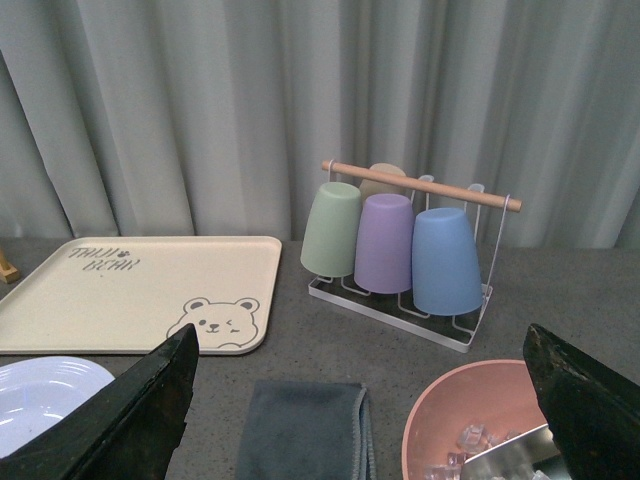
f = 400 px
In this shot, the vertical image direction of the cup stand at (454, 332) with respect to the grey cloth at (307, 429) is up.
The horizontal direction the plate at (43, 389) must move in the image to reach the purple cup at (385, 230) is right.
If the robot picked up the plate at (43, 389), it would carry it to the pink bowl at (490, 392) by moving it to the right in the frame.
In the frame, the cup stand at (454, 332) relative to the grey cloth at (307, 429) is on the right.
